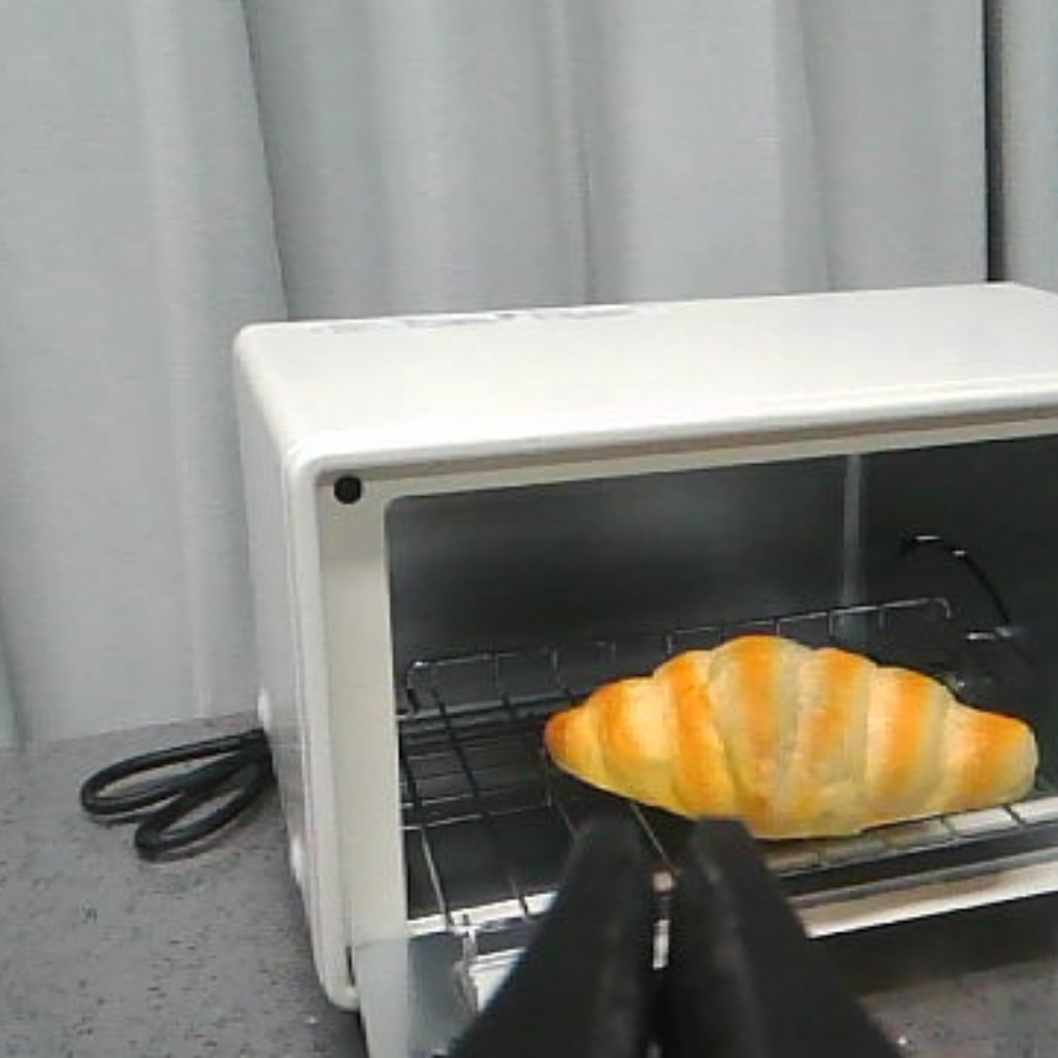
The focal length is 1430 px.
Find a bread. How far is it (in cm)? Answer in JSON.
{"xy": [795, 740], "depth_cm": 43.9}
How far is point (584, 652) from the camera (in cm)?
64.5
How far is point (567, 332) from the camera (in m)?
0.56
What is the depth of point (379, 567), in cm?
41.4
